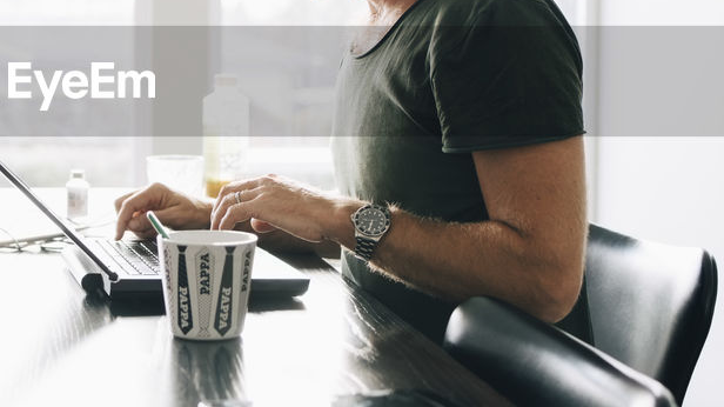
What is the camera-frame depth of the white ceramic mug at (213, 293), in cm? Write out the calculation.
Edge pixels: (207, 230), (207, 341)
True size parallel to the image plane ≈ 11.0 cm
Size in the image = 341 - 230 = 111 px
Focal length ≈ 1150 px
Distance = focal length · true size / size in the image = 1150 · 11.0 / 111 = 114.0 cm
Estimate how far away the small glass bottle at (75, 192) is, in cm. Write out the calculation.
Edge pixels: (76, 169), (78, 220)
True size parallel to the image plane ≈ 9.0 cm
Size in the image = √((78 - 76)² + (220 - 169)²) = 51 px
Distance = focal length · true size / size in the image = 1150 · 9.0 / 51 = 202.9 cm
